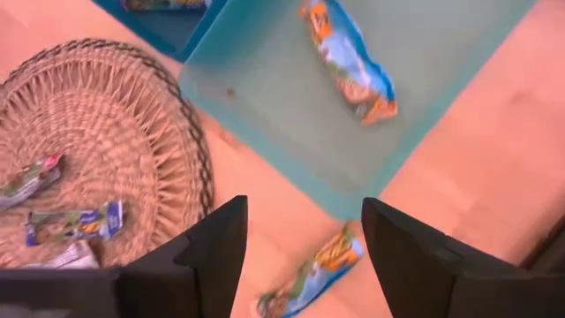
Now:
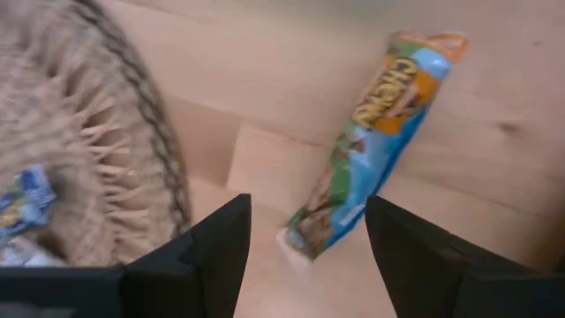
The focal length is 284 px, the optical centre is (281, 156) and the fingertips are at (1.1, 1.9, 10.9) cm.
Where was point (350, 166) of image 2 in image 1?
[305, 280]
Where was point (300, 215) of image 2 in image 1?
[270, 295]
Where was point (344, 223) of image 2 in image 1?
[293, 310]
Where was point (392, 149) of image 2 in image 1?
[328, 280]
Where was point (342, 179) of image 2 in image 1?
[298, 285]
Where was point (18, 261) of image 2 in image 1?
[76, 256]
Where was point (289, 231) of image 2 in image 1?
[260, 303]
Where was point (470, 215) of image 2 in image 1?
out of view
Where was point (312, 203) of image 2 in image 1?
[279, 292]
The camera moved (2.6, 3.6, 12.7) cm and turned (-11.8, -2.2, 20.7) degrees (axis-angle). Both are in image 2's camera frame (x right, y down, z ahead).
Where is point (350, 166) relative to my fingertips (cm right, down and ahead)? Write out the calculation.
Match in image 1: (305, 280)
Lens distortion: small
Without the rotation = (305, 280) rotated by (11.8, 2.2, -20.7) degrees = (344, 200)
Parallax in y = 200 − 166 = 34 px
Pixels from centre = 200 − 156 = 44 px
Depth = (focal length × move down − pixels from centre × move ahead) / parallax = (284 × 3.6 − 44 × 12.7) / 34 = (1022.4 − 558.8) / 34 = 463.6 / 34 = 13.6 cm
Right of the camera = (x − centre x) × depth / focal length = (350 − 281) × 13.6 / 284 = 3.3 cm
Down from the camera = (y − centre y) × depth / focal length = (166 − 156) × 13.6 / 284 = 0.5 cm
Offset = (right, down, depth) − fingertips = (3.3, 0.5, 13.6) − (1.1, 1.9, 10.9) = (2.2, -1.4, 2.7) cm
Would closing now pinch that exact spot? no
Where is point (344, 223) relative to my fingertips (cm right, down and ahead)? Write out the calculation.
Match in image 1: (293, 310)
Lens distortion: small
Without the rotation = (293, 310) rotated by (11.8, 2.2, -20.7) degrees = (342, 228)
Parallax in y = 228 − 223 = 5 px, too small to triangulate
Depth by eye ≈ 14.1 cm
Right of the camera = (x − centre x) × depth / focal length = (344 − 281) × 14.1 / 284 = 3.1 cm
Down from the camera = (y − centre y) × depth / focal length = (223 − 156) × 14.1 / 284 = 3.3 cm
Offset = (right, down, depth) − fingertips = (3.1, 3.3, 14.1) − (1.1, 1.9, 10.9) = (2.0, 1.4, 3.2) cm
Would closing now pinch that exact spot? no
